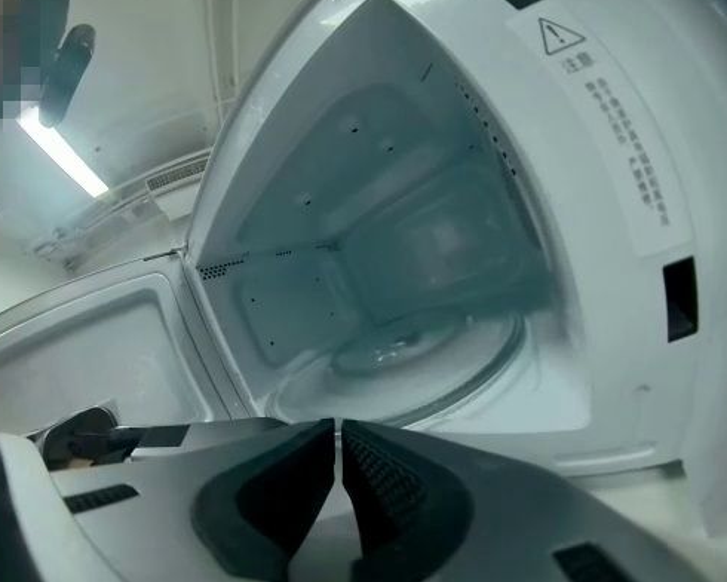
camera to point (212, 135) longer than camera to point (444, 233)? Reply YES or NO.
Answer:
YES
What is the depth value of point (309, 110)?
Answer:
about 10.6 cm
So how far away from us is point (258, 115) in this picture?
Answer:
about 9.9 cm
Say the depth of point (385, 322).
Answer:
about 37.4 cm
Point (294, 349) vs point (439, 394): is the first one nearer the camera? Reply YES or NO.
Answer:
NO
